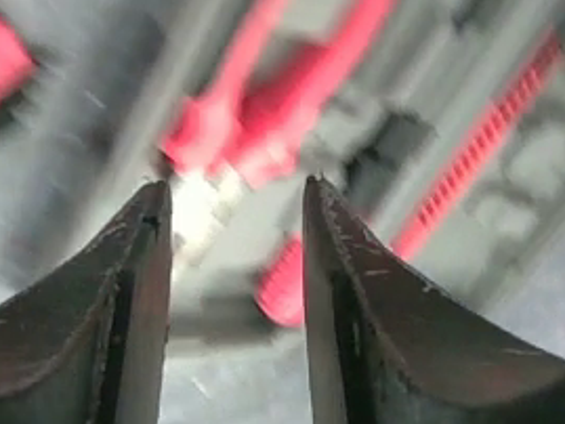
[request] Find the depth of point x=5, y=158.
[reply] Somewhere near 0.232 m.
[request] Please report the distance between the lens and point x=362, y=64.
[reply] Point x=362, y=64 sits about 0.262 m away.
[request] Tell me the distance between the camera and point x=36, y=17.
[reply] It's 0.204 m away.
[request] I want the one farther from the camera, point x=488, y=141 or point x=68, y=28.
[reply] Farther: point x=488, y=141
